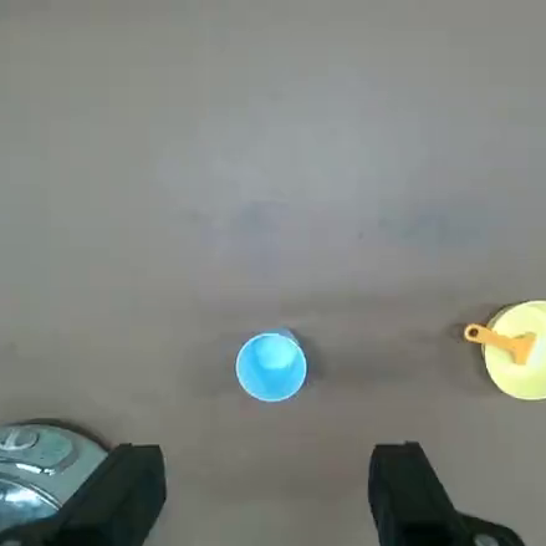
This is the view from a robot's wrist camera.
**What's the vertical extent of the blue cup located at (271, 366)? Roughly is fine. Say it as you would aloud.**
seven centimetres

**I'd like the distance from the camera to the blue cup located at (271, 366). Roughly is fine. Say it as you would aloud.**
sixty centimetres

